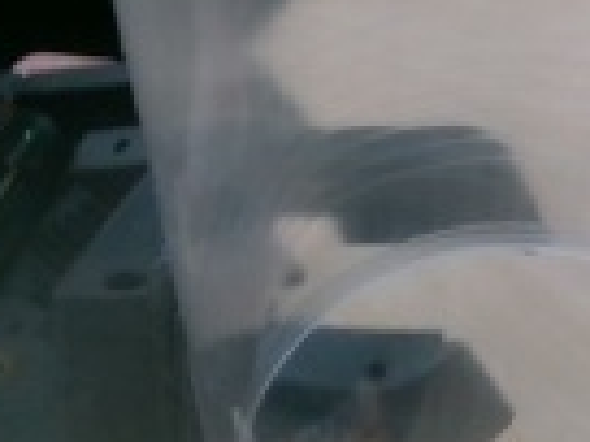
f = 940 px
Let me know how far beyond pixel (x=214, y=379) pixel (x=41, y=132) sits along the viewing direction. 4.3 inches
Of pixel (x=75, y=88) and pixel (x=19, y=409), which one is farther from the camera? pixel (x=75, y=88)
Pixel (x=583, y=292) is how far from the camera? 2.7 inches
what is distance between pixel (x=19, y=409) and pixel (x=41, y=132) 5.0 inches
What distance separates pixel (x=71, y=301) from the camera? 3.1 inches
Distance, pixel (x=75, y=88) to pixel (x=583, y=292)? 5.8 inches
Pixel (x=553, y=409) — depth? 2.8 inches
